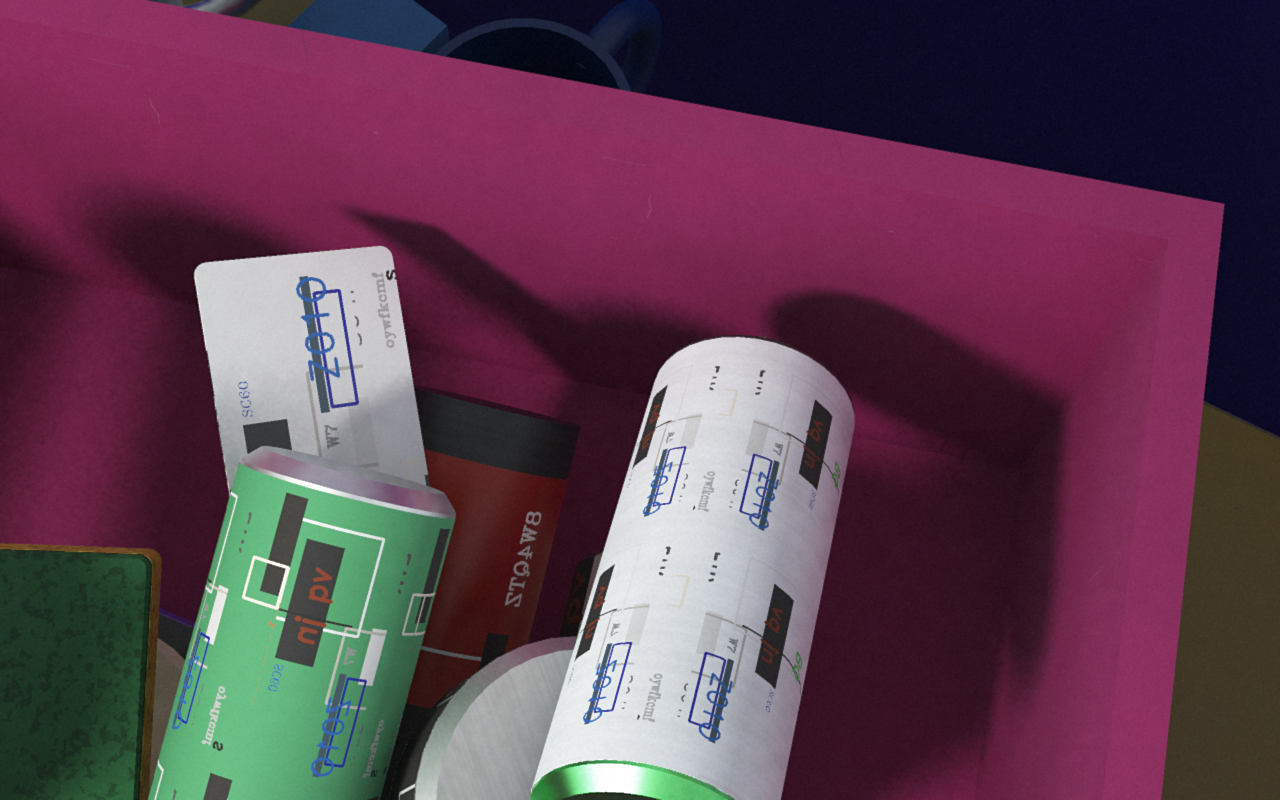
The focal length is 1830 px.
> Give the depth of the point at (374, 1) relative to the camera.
61 cm.
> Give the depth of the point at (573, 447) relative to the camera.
51 cm.
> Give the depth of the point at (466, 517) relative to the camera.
49 cm.
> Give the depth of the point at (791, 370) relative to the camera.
45 cm.
